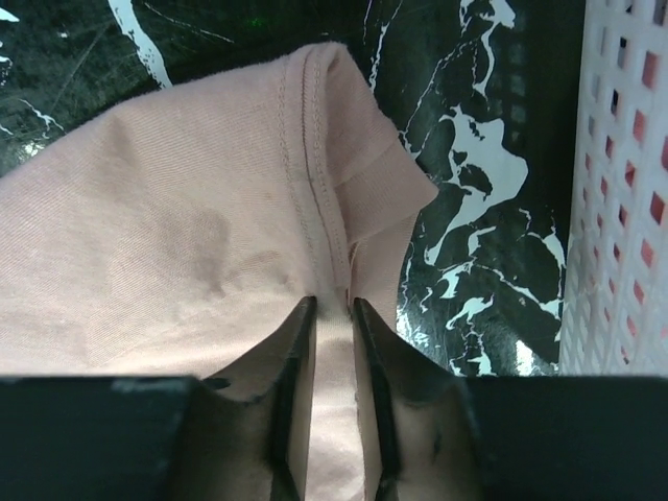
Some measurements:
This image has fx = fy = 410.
> Estimate the distance from the camera to point (248, 279). Use centimetres.
Approx. 14.5 cm
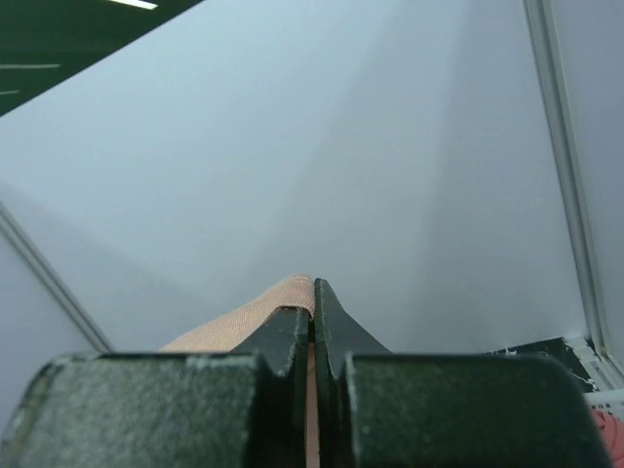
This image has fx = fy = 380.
> Estimate the distance from the camera to point (227, 113). Use centimetres.
Approx. 74.5 cm
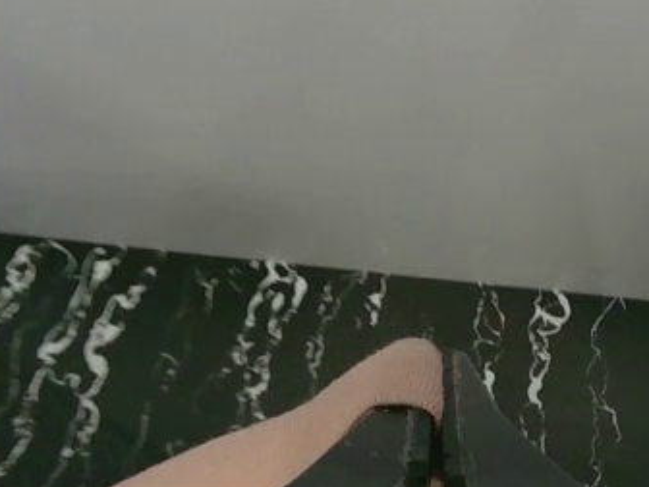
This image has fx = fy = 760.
> Estimate the distance from the camera to point (338, 192). Use centimetres.
Approx. 50.9 cm
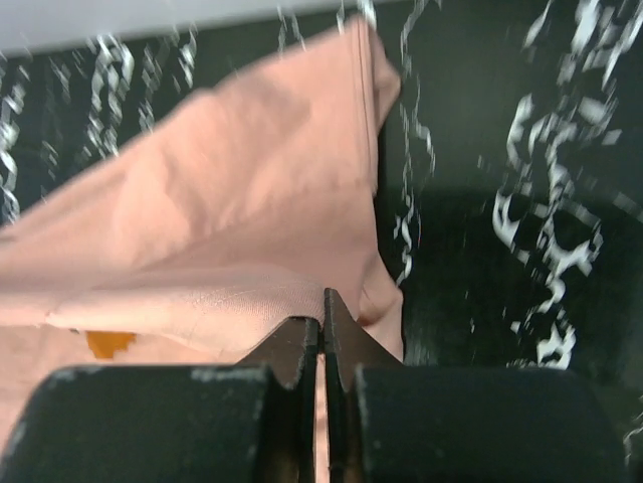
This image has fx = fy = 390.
> Estimate the distance from the camera to point (606, 320). Use centimetres.
Approx. 19.9 cm
